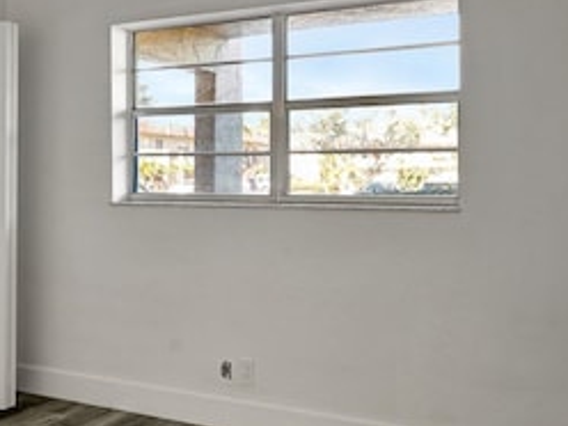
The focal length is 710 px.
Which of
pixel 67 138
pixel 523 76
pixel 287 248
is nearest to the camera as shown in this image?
pixel 523 76

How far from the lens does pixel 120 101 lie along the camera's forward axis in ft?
13.1

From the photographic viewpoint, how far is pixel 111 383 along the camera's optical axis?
398 cm

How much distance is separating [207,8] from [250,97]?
0.52m

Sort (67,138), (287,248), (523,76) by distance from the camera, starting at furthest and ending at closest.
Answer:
(67,138) > (287,248) > (523,76)

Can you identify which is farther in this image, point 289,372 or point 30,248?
point 30,248

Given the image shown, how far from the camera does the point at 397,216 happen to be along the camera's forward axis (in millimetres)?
3177

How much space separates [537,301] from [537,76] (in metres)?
0.93

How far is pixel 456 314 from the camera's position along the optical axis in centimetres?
307

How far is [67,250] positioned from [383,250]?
1924 mm

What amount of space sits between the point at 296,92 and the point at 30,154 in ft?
5.66

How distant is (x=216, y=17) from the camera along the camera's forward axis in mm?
3667

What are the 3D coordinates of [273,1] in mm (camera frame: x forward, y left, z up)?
(3443, 50, 1057)

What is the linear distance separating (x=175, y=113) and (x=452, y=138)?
1.58 metres

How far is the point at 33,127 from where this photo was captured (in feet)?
13.8

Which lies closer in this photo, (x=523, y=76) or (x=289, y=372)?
(x=523, y=76)

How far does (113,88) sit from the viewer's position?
394cm

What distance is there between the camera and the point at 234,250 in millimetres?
3603

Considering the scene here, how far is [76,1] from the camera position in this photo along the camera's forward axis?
405cm

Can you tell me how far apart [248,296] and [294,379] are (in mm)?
458

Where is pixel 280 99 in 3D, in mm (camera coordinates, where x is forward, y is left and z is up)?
(3556, 15, 583)

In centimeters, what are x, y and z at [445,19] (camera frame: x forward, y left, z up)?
(313, -74, 88)
